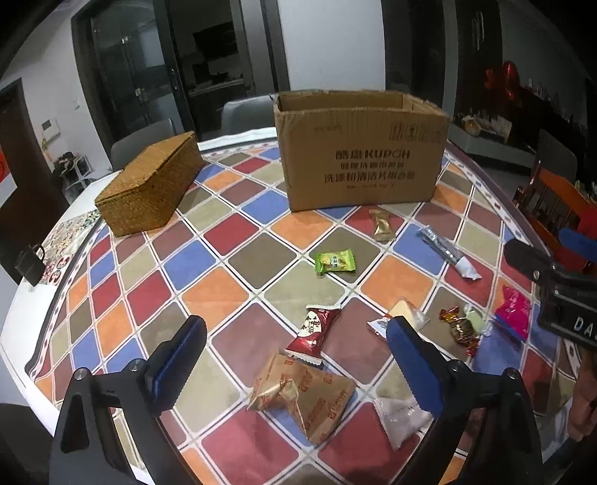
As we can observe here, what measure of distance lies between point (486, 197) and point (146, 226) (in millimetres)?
650

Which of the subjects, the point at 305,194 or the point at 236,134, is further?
the point at 236,134

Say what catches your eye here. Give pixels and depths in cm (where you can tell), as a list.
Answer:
- tan pack (306,391): 14.4 cm
- clear-wrapped biscuit (403,308)
- bench (550,202)
- red pack (313,330): 19.6 cm
- white sachet (401,419): 12.9 cm

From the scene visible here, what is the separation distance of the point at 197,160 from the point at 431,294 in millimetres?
532

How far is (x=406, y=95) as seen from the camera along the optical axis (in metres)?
0.30

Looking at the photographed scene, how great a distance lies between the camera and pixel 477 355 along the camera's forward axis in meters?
0.16

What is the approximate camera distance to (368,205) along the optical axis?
33.0cm

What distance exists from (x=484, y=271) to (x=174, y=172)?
53.8cm

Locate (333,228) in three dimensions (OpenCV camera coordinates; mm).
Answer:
(50, -34, 306)

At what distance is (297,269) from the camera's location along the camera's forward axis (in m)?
0.27

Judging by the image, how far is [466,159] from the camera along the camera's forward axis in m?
0.42

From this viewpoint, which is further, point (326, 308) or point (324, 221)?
point (324, 221)

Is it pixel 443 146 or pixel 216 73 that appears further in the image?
pixel 216 73

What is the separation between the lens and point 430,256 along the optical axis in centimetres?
25.4

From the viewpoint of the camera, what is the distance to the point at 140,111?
1.19 meters

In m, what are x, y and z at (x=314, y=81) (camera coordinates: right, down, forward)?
(0.109, -1.018, 1.077)

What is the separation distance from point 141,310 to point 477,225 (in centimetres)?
50.7

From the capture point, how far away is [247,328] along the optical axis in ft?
0.73
